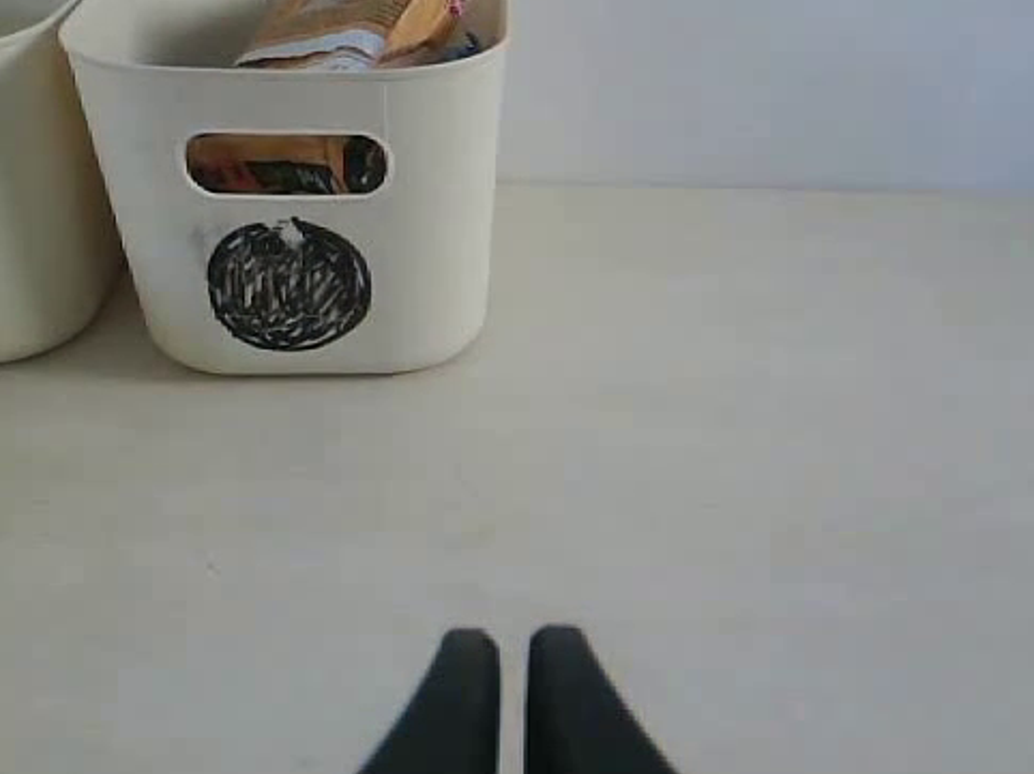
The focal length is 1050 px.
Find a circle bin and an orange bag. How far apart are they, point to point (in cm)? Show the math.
Circle bin: at (412, 230), depth ≈ 43.6 cm
Orange bag: at (359, 1), depth ≈ 49.7 cm
Gap across the image ≈ 12.2 cm
Depth gap = 49.7 − 43.6 = 6.1 cm
Straight-line distance = √(gap across the image² + depth gap²) = √(12.2² + 6.1²) = 13.6 cm
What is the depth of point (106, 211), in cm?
50.6
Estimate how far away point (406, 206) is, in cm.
42.8
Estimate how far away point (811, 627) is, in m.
0.368
